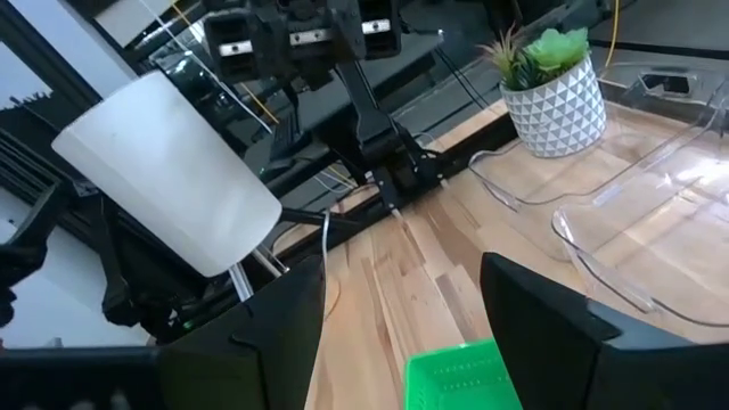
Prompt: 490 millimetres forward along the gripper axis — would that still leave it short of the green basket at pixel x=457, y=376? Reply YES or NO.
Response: NO

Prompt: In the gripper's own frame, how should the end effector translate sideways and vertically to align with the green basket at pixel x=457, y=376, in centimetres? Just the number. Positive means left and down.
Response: -7.8, 24.4

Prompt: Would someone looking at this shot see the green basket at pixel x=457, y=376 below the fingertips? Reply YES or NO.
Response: YES

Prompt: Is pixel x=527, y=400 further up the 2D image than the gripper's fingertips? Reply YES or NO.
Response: NO

